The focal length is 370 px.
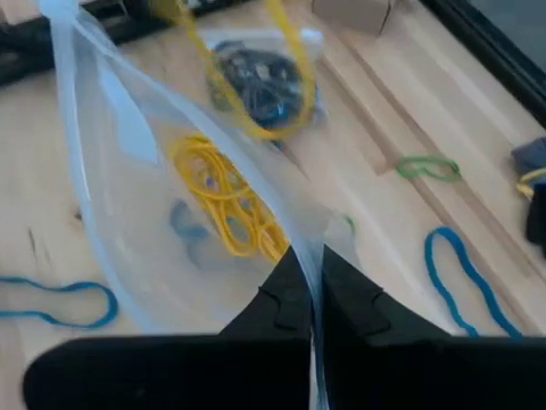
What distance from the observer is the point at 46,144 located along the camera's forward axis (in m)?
0.424

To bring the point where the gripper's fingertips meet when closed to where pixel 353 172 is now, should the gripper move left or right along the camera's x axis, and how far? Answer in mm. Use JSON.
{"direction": "right", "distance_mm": 81}

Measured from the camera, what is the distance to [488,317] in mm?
364

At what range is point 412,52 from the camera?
19.81 inches

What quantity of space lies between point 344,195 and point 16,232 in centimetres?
34.9

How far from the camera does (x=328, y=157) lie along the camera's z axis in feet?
1.413

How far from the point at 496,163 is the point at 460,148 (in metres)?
0.046

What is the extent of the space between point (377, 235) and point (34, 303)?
1.147 feet

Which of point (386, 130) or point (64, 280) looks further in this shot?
point (386, 130)

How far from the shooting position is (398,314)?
0.215 feet

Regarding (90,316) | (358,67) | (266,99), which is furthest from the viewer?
(358,67)

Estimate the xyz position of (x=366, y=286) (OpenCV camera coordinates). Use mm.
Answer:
(20, 17, 77)

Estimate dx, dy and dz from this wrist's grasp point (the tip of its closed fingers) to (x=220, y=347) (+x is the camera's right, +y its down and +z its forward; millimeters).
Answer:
(-17, -4, -73)

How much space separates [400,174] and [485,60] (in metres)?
0.226

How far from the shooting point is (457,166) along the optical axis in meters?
0.429

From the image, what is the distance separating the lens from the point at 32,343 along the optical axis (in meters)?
0.340

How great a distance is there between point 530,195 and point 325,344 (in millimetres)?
427

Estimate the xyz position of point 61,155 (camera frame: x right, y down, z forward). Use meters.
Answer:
(-0.241, -0.057, 0.420)

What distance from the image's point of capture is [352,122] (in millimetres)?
452

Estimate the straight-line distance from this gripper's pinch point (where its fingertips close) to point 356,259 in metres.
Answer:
0.286

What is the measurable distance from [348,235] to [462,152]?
0.184 m

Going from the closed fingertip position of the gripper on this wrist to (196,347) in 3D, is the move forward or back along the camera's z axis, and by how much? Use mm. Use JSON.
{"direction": "back", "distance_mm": 74}

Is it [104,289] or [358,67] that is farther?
[358,67]

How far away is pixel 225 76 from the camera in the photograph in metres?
0.437

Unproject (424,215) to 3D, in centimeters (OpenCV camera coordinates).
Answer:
(16.9, 1.2, 40.6)

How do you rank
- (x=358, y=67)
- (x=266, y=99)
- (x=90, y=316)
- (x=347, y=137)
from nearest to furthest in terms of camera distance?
(x=90, y=316), (x=266, y=99), (x=347, y=137), (x=358, y=67)

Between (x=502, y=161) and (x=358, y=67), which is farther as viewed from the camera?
(x=358, y=67)
